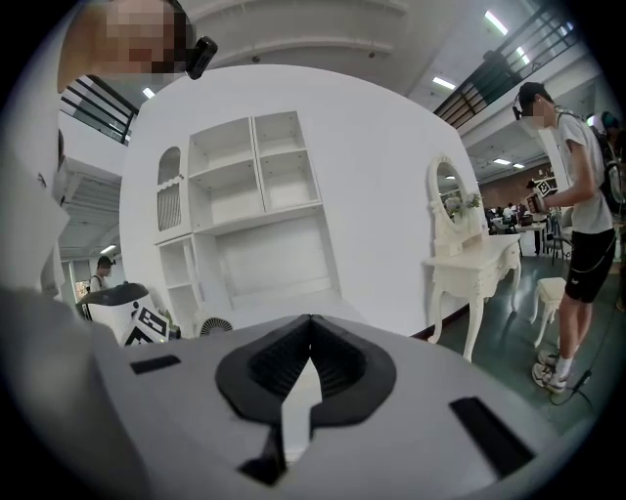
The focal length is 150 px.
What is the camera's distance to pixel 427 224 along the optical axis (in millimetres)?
1026

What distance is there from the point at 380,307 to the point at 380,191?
85.1 cm

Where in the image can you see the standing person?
(576, 196)

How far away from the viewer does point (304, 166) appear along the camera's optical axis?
2.800 ft

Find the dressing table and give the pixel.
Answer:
(479, 263)

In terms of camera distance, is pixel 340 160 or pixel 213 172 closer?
pixel 213 172

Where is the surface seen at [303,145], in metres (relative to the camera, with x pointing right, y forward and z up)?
(-0.048, 0.755, 0.574)

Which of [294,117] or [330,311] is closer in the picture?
[330,311]

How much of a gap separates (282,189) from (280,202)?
89 millimetres

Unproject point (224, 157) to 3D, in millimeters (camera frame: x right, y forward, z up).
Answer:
(-635, 887, 639)

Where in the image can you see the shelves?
(253,186)

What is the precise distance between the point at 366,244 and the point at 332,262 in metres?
0.327

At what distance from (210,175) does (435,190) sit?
1.598 m

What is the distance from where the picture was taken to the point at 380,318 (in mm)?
1003

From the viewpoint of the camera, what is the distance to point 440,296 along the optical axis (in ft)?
2.858

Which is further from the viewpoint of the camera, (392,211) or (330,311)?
(392,211)

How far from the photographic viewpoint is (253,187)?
2.971ft

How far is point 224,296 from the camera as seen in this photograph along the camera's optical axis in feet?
2.710

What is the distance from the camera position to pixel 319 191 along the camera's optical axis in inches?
28.38

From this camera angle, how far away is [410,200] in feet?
3.301
